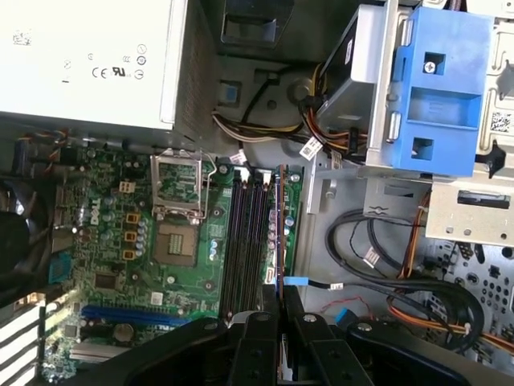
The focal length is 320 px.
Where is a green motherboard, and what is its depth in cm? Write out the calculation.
Location: (147, 275)
Endpoints: (70, 265), (226, 280)
Size in pixels = √((226 - 70)² + (280 - 265)²) = 157 px
Real size ≈ 16.0 cm
Distance = focal length · real size / size in pixels = 320 · 16.0 / 157 = 32.6 cm
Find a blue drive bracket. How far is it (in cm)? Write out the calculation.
Location: (439, 70)
Endpoints: (392, 85), (482, 97)
Size in pixels = √((482 - 392)² + (97 - 85)²) = 91 px
Real size ≈ 4.5 cm
Distance = focal length · real size / size in pixels = 320 · 4.5 / 91 = 15.8 cm
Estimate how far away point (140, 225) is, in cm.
31.1
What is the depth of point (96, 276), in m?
0.319
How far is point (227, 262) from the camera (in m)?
0.316
